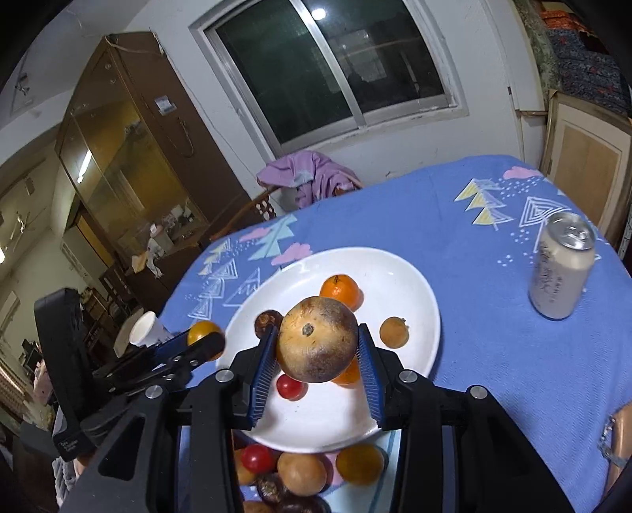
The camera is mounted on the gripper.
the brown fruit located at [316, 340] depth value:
4.1 inches
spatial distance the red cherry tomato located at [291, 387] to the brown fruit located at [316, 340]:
5.5 inches
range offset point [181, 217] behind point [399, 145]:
16.1 inches
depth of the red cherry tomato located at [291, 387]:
8.4 inches
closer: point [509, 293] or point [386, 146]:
Point [509, 293]
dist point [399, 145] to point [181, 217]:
57.1 inches
